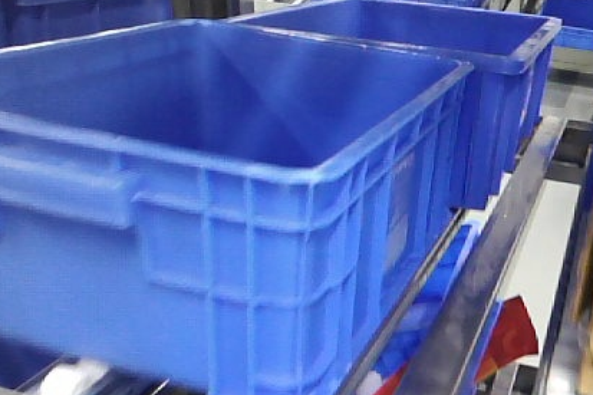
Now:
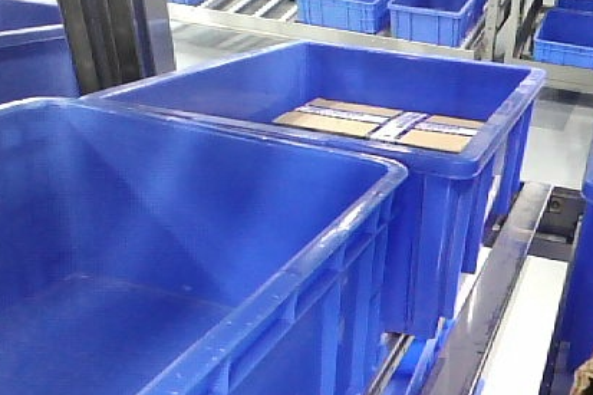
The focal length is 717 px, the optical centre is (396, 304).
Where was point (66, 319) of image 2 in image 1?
hidden
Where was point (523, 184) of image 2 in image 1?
[542, 118]
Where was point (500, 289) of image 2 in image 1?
[533, 177]
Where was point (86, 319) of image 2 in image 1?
hidden
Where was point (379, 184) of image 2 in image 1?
[452, 73]
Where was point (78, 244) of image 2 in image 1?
[209, 137]
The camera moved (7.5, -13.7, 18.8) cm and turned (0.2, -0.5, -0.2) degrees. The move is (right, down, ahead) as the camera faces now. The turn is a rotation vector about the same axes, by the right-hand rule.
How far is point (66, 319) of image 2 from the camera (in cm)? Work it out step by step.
Match in image 1: hidden, so can't triangulate
Depth ≈ 58.7 cm
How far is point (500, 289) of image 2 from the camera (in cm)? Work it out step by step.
Match in image 1: (533, 177)
Lens distortion: small
With the camera's turn undone = (533, 177) rotated by (-0.2, 0.5, 0.2) degrees = (540, 180)
Parallax in y = 180 - 289 = -109 px
Pixels from centre = 180 - 304 = -124 px
Depth = (focal length · move down - pixels from centre · move ahead) / parallax = (717 · (-13.7) - (-124) · 18.8) / (-109) = (-9822.9 - (-2331.2)) / (-109) = -7491.7 / (-109) = 68.7 cm
